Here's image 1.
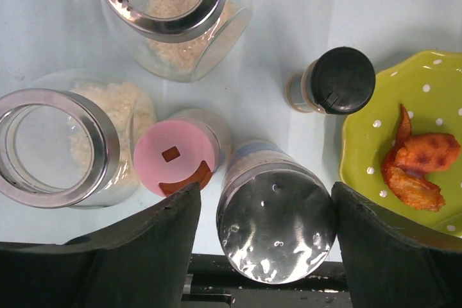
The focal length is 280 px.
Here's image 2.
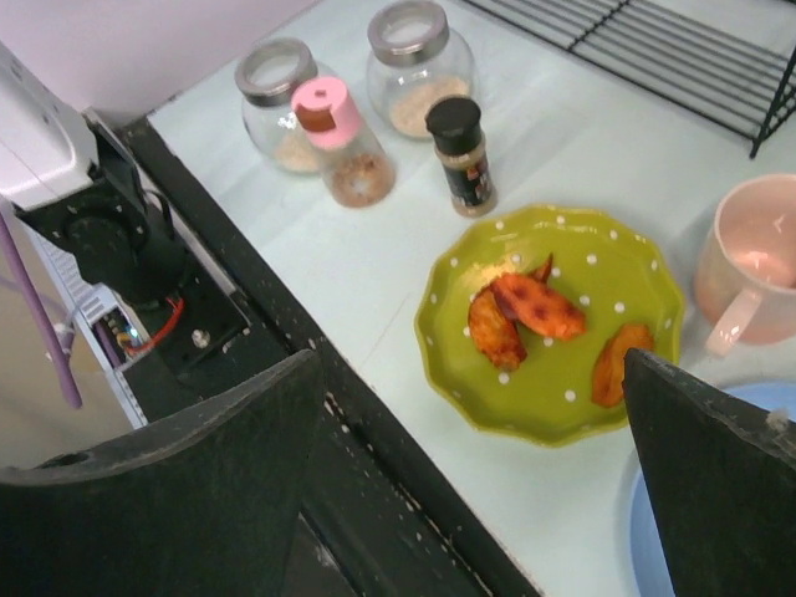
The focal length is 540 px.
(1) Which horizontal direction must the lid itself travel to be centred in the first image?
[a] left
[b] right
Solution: [a]
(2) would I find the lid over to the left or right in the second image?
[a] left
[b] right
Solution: [a]
